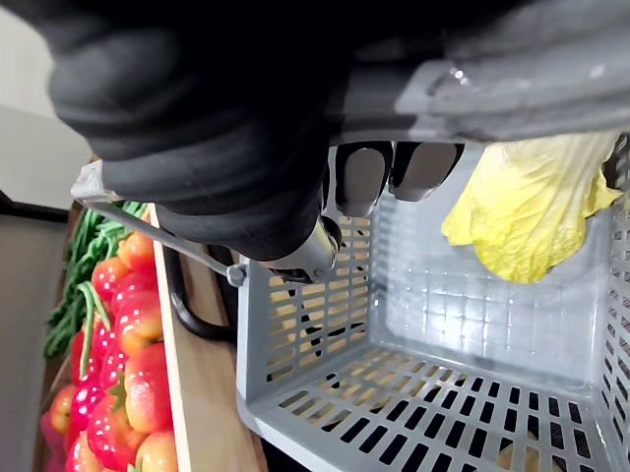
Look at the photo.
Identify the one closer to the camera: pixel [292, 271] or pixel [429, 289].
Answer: Pixel [292, 271].
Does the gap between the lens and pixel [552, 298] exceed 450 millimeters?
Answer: No.
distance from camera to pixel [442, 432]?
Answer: Approx. 214 millimeters.
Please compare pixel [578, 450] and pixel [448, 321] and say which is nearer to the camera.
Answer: Pixel [578, 450].
